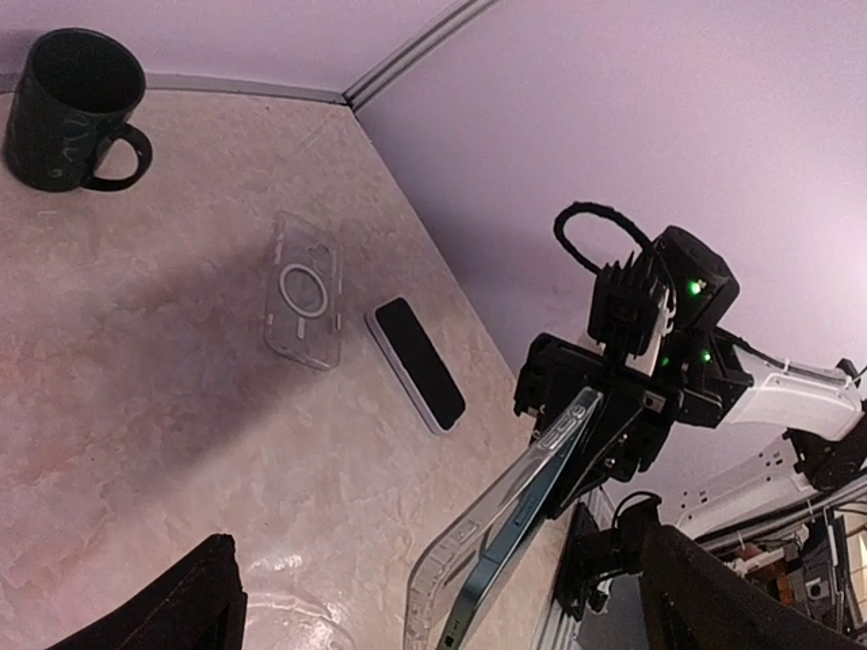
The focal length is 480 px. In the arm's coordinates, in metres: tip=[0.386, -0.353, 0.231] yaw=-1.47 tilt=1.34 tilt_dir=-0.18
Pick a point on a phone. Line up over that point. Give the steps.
Phone: at (396, 328)
Where the gripper would land: (138, 600)
Error right in the picture ≈ 0.172 m
Error up in the picture ≈ 0.313 m
Picture right, in the arm's axes = (cos(yaw), sin(yaw)) = (cos(-1.47), sin(-1.47)) = (0.101, -0.995)
Picture up, in the arm's axes = (-sin(yaw), cos(yaw)) = (0.995, 0.101)
Move = error right × picture right + error up × picture up = 0.172 × (0.101, -0.995) + 0.313 × (0.995, 0.101) = (0.329, -0.140) m
New position = tip + move = (0.386, -0.353) + (0.329, -0.140) = (0.715, -0.493) m
Distance to move = √(0.329² + (-0.140)²) = 0.358 m
Lined up before the move (within 0.02 m)? 0.358 ≥ 0.02, so no
